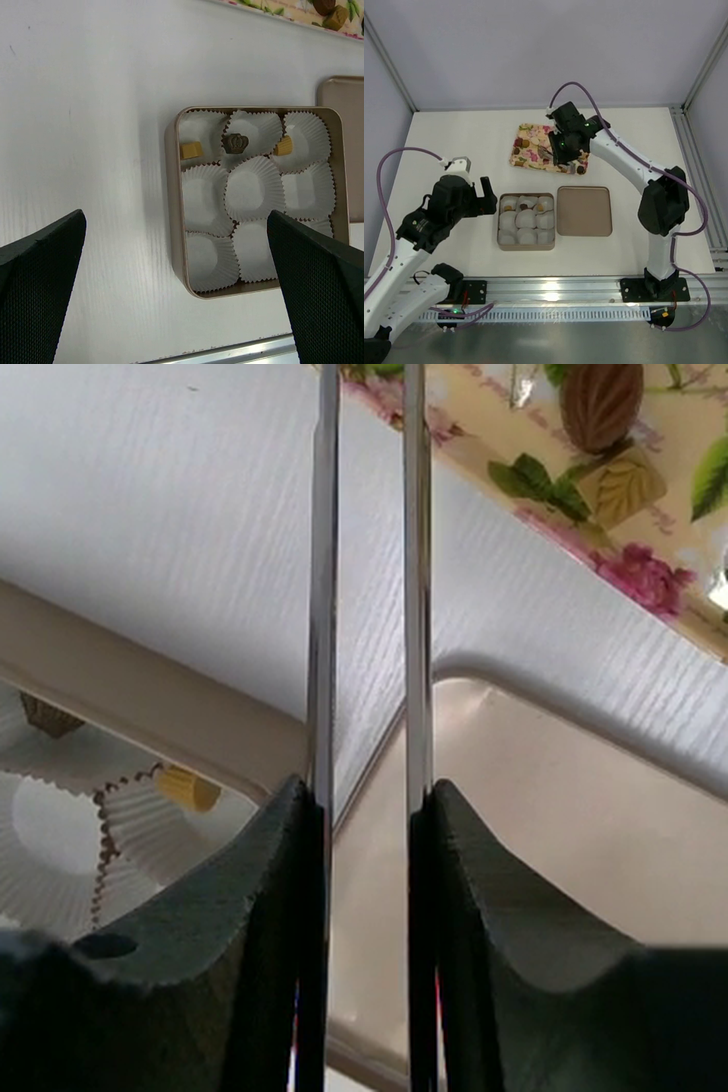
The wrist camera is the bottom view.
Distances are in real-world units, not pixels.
Q1. Pixel column 145, row 463 from pixel column 281, row 1020, distance?
A1. Roughly 0.226 m.

Q2. In this picture, how far from the camera is pixel column 281, row 1020?
A2. I'd estimate 0.102 m.

Q3. Which is the more faraway one, pixel column 483, row 938 or pixel column 601, row 775?
A3. Pixel column 601, row 775 lies farther out.

Q4. ok so pixel column 578, row 526 and pixel column 576, row 787, which one is further away from the camera in this shot
A4. Pixel column 576, row 787, it's more distant.

Q5. Length of the straight line joining pixel column 65, row 608 and pixel column 578, row 526?
A5. Estimated: 0.188 m.

Q6. Pixel column 65, row 608 is how far from the camera?
A6. Around 0.303 m.

Q7. Checking: how far is pixel column 483, row 938 from pixel column 576, row 787?
A7. About 0.223 m, straight-line.

